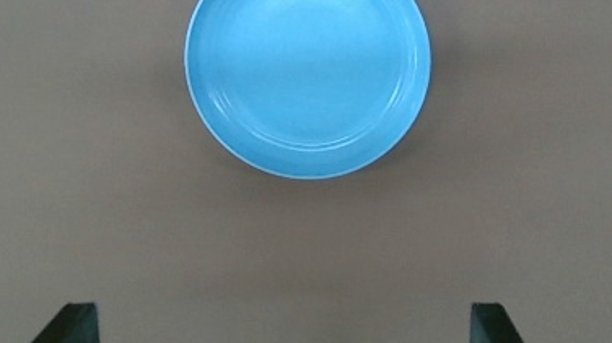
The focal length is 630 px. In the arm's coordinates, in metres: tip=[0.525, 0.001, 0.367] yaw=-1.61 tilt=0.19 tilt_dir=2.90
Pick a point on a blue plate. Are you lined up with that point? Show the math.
Blue plate: pixel (308, 39)
Where the gripper would land: (329, 35)
Error right in the picture: about -0.017 m
Error up in the picture: about -0.004 m
Picture right, in the arm's axes = (cos(yaw), sin(yaw)) = (cos(-1.61), sin(-1.61)) = (-0.039, -0.999)
Picture up, in the arm's axes = (-sin(yaw), cos(yaw)) = (0.999, -0.039)
Move = error right * picture right + error up * picture up = -0.017 * (-0.039, -0.999) + (-0.004) * (0.999, -0.039) = (-0.003, 0.017) m
Target = tip + move = (0.525, 0.001) + (-0.003, 0.017) = (0.522, 0.018) m
Distance to move = sqrt((-0.003)^2 + 0.017^2) = 0.017 m
Lined up (within 0.02 m)? 0.017 < 0.02, so yes
